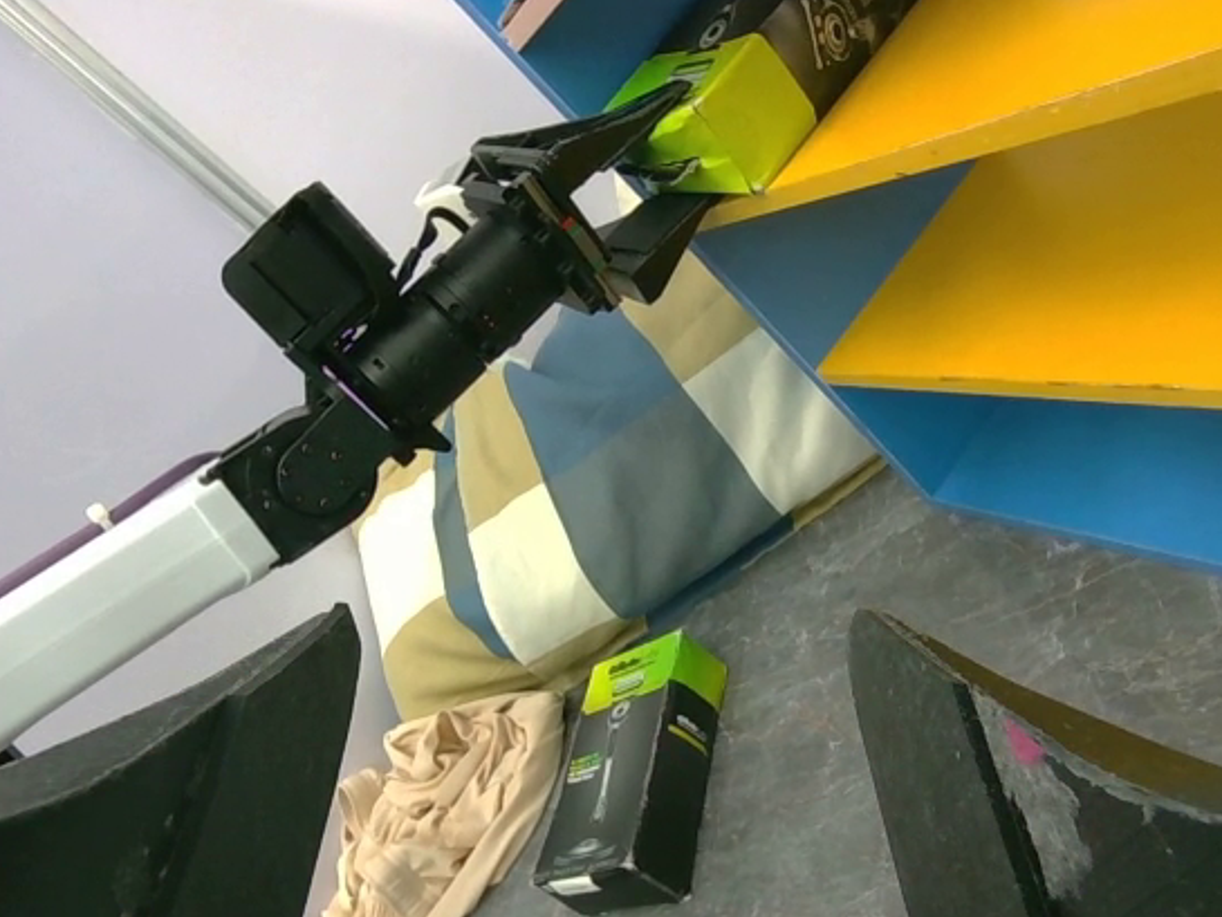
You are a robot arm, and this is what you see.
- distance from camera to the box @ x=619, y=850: 21.4 inches
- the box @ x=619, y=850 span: 7.7 inches
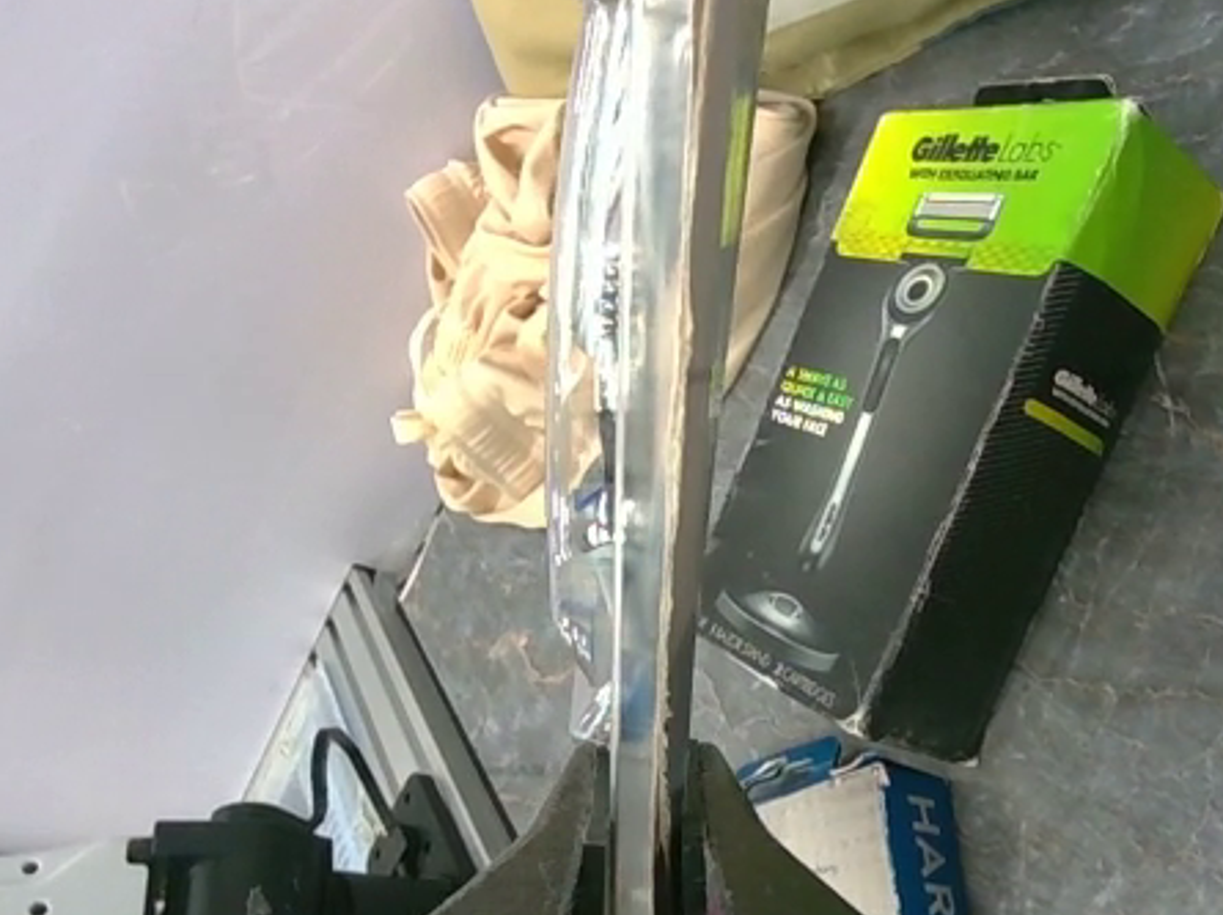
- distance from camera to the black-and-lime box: 11.5 inches
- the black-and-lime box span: 7.6 inches
